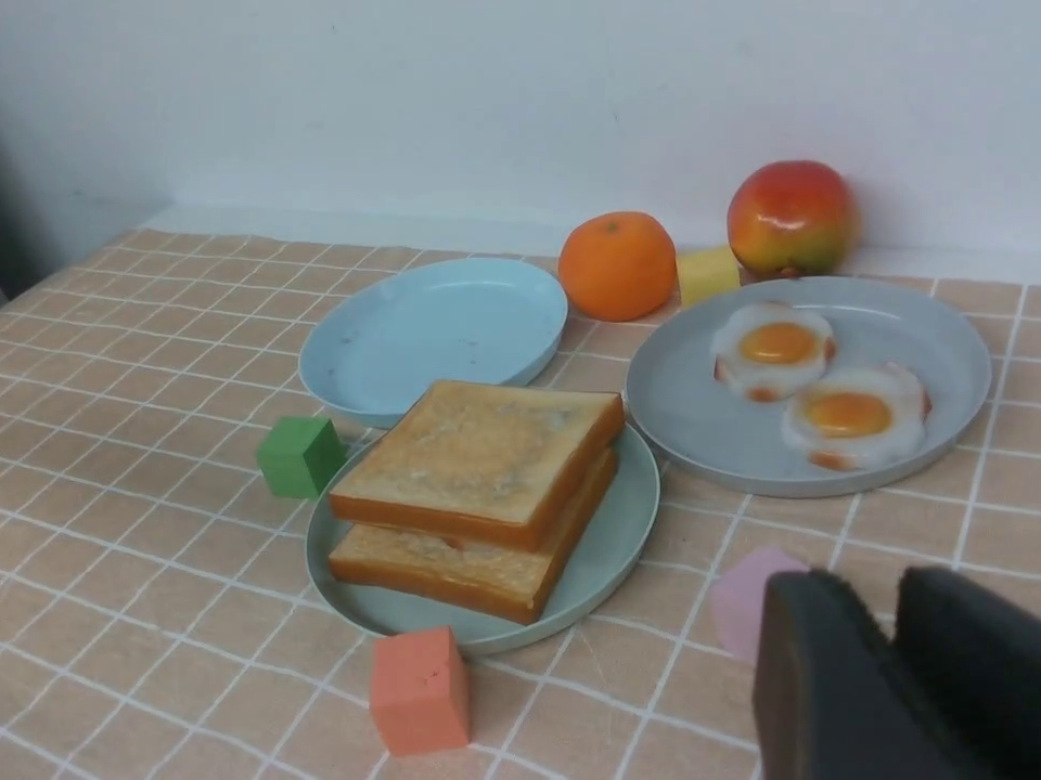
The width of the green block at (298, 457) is 5 centimetres.
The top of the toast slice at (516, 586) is 2 centimetres above the table.
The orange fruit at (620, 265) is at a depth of 62 centimetres.
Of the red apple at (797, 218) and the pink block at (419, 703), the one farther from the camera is the red apple.
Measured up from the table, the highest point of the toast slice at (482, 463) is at 5 centimetres.
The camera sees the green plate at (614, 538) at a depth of 49 centimetres.
